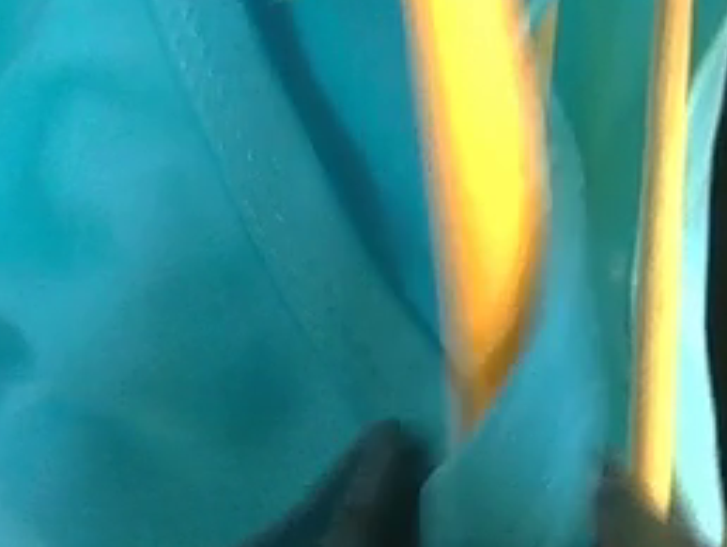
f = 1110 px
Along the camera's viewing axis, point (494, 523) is 4 inches out.
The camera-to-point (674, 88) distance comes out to 7 inches.
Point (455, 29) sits 4 inches from the camera.
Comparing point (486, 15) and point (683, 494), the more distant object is point (683, 494).
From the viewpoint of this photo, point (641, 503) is 4 inches away.
